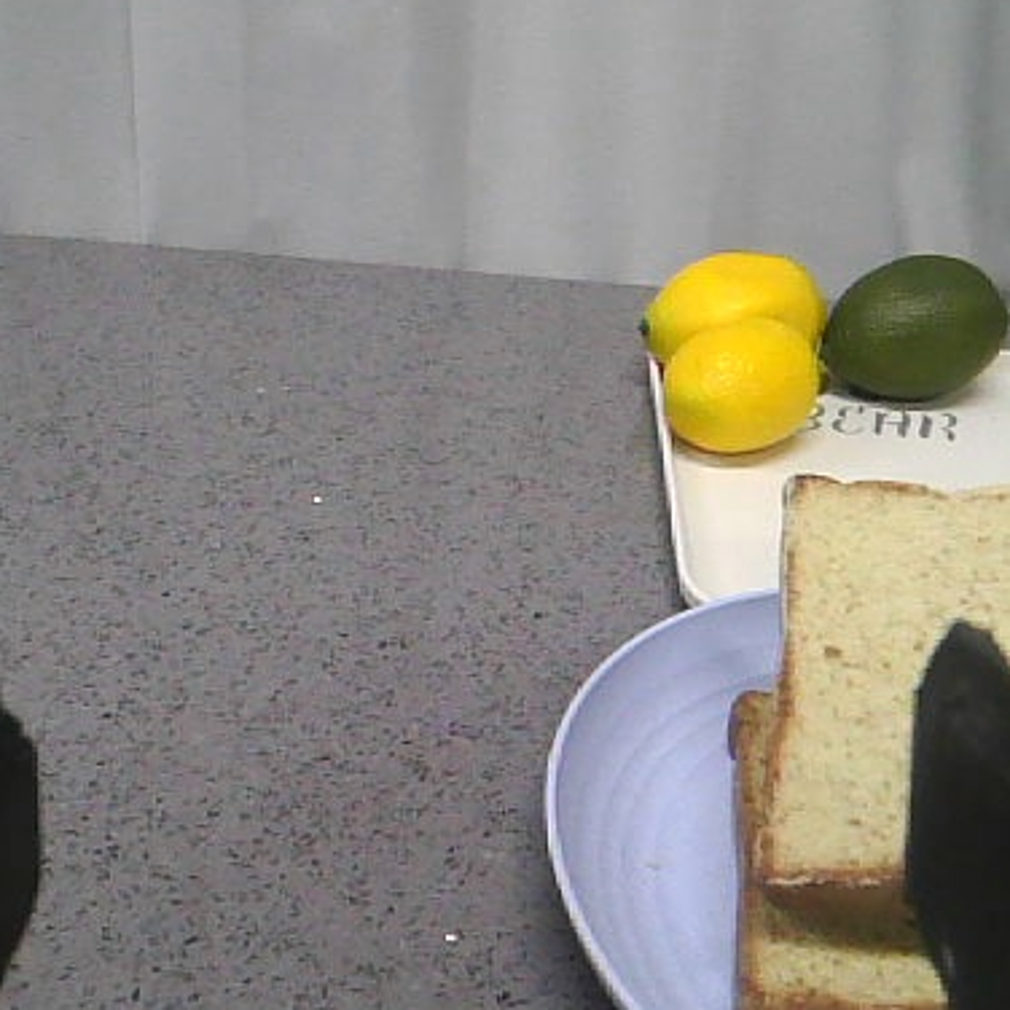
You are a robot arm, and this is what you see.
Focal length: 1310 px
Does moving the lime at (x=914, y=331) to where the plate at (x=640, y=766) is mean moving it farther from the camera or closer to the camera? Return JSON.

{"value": "closer"}

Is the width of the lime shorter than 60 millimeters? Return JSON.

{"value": false}

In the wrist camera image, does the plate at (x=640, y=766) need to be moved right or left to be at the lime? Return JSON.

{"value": "right"}

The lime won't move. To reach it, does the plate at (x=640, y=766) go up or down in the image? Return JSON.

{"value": "up"}

